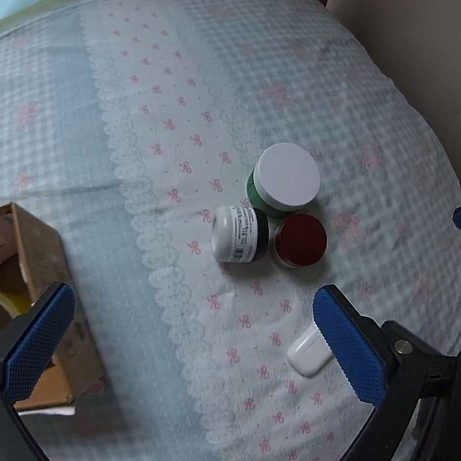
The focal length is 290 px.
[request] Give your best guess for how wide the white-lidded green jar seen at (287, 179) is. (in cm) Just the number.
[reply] 6.9
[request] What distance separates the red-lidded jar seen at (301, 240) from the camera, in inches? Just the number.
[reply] 10.5
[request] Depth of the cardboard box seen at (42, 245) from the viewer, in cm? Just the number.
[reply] 23.3
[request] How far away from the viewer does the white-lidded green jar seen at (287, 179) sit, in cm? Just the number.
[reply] 27.0
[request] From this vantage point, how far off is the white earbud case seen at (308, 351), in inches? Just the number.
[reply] 9.9
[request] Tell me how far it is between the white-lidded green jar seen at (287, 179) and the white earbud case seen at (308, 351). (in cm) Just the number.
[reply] 18.1
